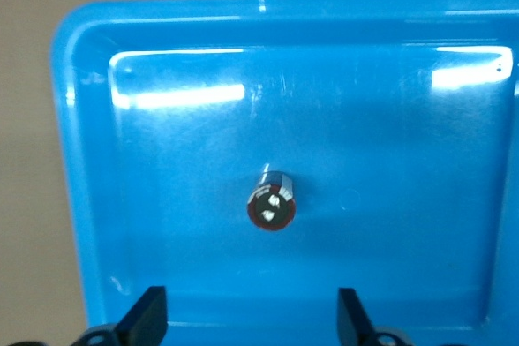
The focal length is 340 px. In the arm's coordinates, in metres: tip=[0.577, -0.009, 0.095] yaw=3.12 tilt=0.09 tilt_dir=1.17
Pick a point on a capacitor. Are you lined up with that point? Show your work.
Capacitor: pixel (271, 205)
Going straight down, the gripper lands at: (263, 240)
Error right in the picture ≈ 0.008 m
Error up in the picture ≈ 0.040 m
Picture right, in the arm's axes = (cos(yaw), sin(yaw)) = (cos(3.12), sin(3.12)) = (-1.000, 0.022)
Picture up, in the arm's axes = (-sin(yaw), cos(yaw)) = (-0.022, -1.000)
Move = error right × picture right + error up × picture up = 0.008 × (-1.000, 0.022) + 0.040 × (-0.022, -1.000) = (-0.009, -0.040) m
New position = tip + move = (0.577, -0.009) + (-0.009, -0.040) = (0.568, -0.049) m
Length of the move = √((-0.009)² + (-0.040)²) = 0.041 m
Lined up (within 0.02 m)? 0.041 ≥ 0.02, so no
